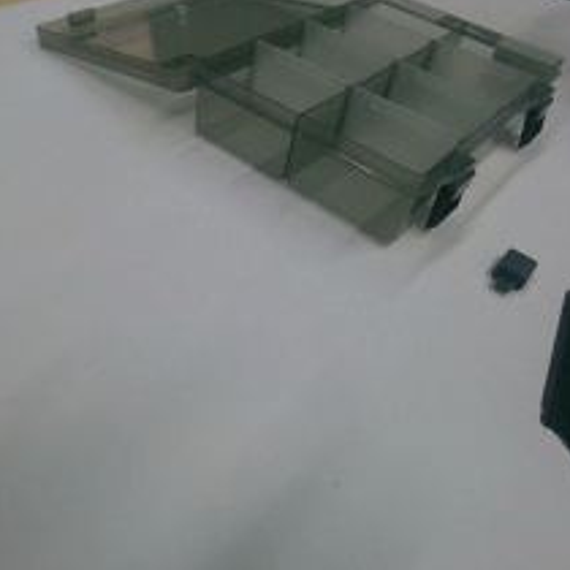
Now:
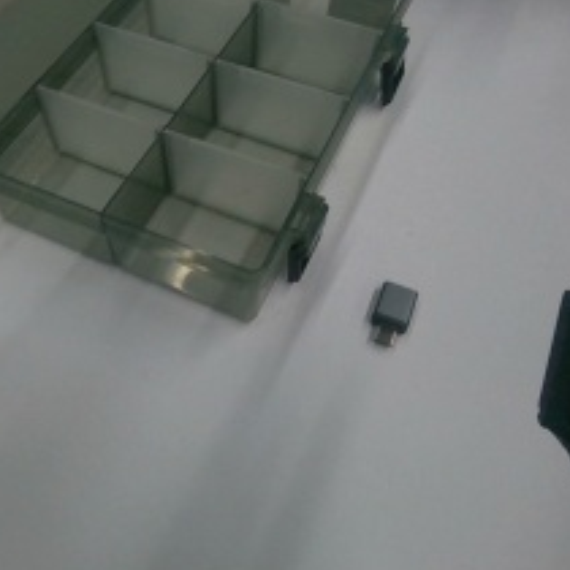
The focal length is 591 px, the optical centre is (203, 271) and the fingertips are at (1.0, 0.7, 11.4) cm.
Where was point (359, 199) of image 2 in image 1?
[489, 199]
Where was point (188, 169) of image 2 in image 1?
[359, 127]
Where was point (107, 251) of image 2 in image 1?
[282, 165]
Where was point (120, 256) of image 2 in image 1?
[292, 172]
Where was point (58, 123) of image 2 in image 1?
[260, 72]
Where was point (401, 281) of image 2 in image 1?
[523, 252]
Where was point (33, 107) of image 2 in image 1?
[249, 54]
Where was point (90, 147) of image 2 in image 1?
[280, 99]
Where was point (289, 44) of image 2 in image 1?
[455, 72]
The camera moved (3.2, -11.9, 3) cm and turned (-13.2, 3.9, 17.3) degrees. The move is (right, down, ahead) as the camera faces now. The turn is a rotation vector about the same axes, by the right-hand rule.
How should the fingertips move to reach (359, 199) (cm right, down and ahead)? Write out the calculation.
Same point in image 1: (489, 199)
Lens distortion: small
With the camera's turn undone = (489, 199) rotated by (13.2, -3.9, -17.3) degrees = (404, -21)
Shift in y = -21 - 199 = -220 px
Pixels from centre = -21 - 271 = -292 px
Depth = (focal length · move down - pixels from centre · move ahead) / shift = (591 · (-11.9) - (-292) · 3) / (-220) = (-7032.9 - (-876)) / (-220) = -6156.9 / (-220) = 28.0 cm
Right of the camera = (x - centre x) · depth / focal length = (359 - 203) · 28.0 / 591 = 7.4 cm
Down from the camera = (y - centre y) · depth / focal length = (199 - 271) · 28.0 / 591 = -3.4 cm
From the fingertips = (right, down, depth) - fingertips = (7.4, -3.4, 28.0) - (1.0, 0.7, 11.4) = (6.4, -4.1, 16.6) cm
Would closing now pinch that exact spot? no
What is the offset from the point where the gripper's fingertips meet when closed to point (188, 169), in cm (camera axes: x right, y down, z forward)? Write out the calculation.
Same point in image 1: (359, 127)
Lens distortion: small
With the camera's turn undone = (359, 127) rotated by (13.2, -3.9, -17.3) degrees = (255, -62)
Shift in y = -62 - 169 = -231 px
Pixels from centre = -62 - 271 = -333 px
Depth = (focal length · move down - pixels from centre · move ahead) / shift = (591 · (-11.9) - (-333) · 3) / (-231) = (-7032.9 - (-999)) / (-231) = -6033.9 / (-231) = 26.1 cm
Right of the camera = (x - centre x) · depth / focal length = (188 - 203) · 26.1 / 591 = -0.7 cm
Down from the camera = (y - centre y) · depth / focal length = (169 - 271) · 26.1 / 591 = -4.5 cm
From the fingertips = (right, down, depth) - fingertips = (-0.7, -4.5, 26.1) - (1.0, 0.7, 11.4) = (-1.7, -5.2, 14.7) cm
Would closing now pinch that exact spot? no
